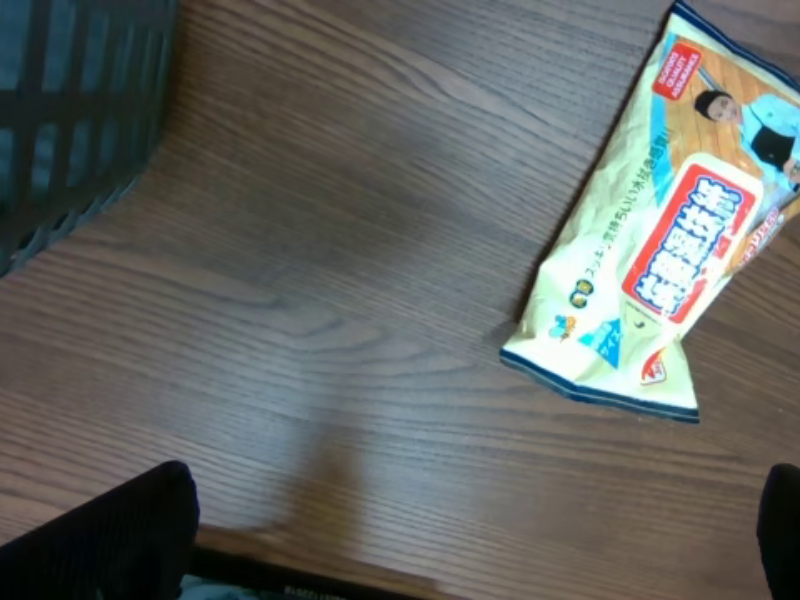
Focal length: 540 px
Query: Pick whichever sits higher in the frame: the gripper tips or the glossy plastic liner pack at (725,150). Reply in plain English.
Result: In the frame, the glossy plastic liner pack at (725,150) appears higher than the gripper tips.
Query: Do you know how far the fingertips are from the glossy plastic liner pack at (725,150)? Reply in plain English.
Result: The gap is 10.9 inches.
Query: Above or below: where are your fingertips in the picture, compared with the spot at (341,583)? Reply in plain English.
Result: The fingertips appear above the spot at (341,583) in the picture.
